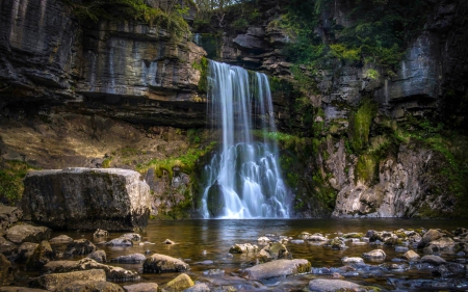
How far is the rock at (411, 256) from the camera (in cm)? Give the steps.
Opposite edges: (402, 256), (420, 256)
Physical span ≈ 30.5 cm
Span in the image = 420 - 402 = 18 px
Focal length ≈ 380 px
Distance = focal length * physical span / span in the image = 380 * 30.5 / 18 = 643.9 cm
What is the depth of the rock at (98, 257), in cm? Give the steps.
Opposite edges: (87, 256), (106, 256)
Physical span ≈ 32.1 cm
Span in the image = 106 - 87 = 19 px
Distance = focal length * physical span / span in the image = 380 * 32.1 / 19 = 642.0 cm
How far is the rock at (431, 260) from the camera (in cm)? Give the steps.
Opposite edges: (421, 257), (446, 262)
Physical span ≈ 39.8 cm
Span in the image = sqrt((446 - 421)^2 + (262 - 257)^2) = 25 px
Distance = focal length * physical span / span in the image = 380 * 39.8 / 25 = 605.0 cm
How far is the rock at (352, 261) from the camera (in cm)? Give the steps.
Opposite edges: (341, 259), (364, 260)
Physical span ≈ 37.1 cm
Span in the image = sqrt((364 - 341)^2 + (260 - 259)^2) = 23 px
Distance = focal length * physical span / span in the image = 380 * 37.1 / 23 = 613.0 cm
